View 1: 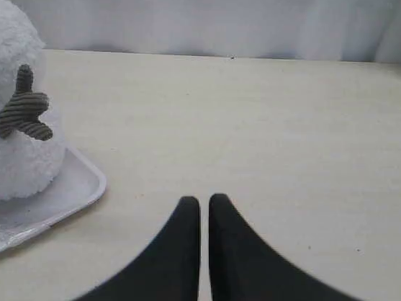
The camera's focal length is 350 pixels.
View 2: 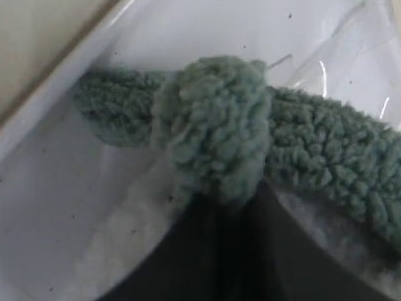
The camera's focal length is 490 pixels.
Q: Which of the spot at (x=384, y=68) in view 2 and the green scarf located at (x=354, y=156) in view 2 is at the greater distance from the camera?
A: spot at (x=384, y=68) in view 2
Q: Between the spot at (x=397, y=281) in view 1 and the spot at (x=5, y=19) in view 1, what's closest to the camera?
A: spot at (x=5, y=19) in view 1
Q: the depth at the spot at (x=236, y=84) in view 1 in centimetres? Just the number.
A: 60.7
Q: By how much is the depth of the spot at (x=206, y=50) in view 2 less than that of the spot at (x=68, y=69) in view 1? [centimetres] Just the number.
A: 38.7
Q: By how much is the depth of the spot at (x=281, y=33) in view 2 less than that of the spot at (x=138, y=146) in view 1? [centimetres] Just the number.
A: 21.8
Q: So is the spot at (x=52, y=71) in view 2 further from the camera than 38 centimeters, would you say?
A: nope
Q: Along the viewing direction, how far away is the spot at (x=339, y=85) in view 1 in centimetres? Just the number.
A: 64.7
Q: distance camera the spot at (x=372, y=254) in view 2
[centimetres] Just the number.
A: 13.7
